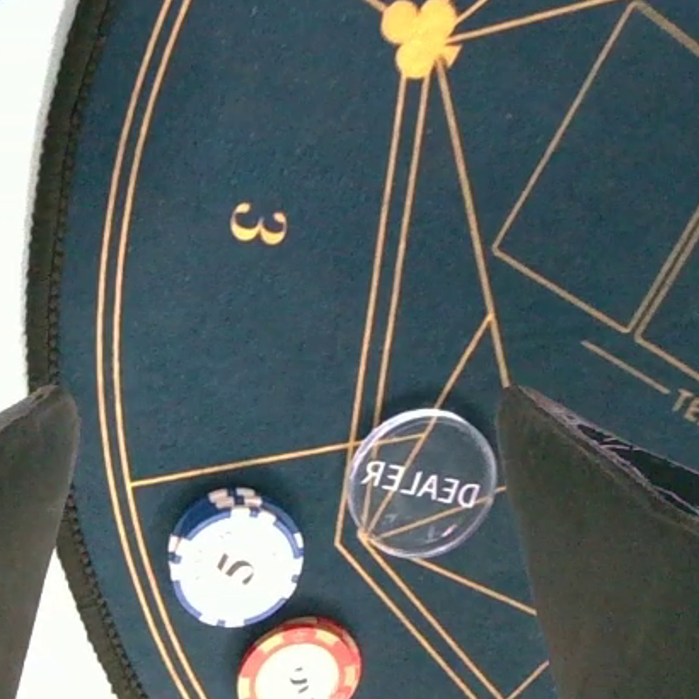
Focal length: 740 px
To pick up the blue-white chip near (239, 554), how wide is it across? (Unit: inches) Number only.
1.6
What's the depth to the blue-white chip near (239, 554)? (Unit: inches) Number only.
8.9
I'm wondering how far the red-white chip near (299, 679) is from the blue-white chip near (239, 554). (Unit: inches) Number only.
2.1
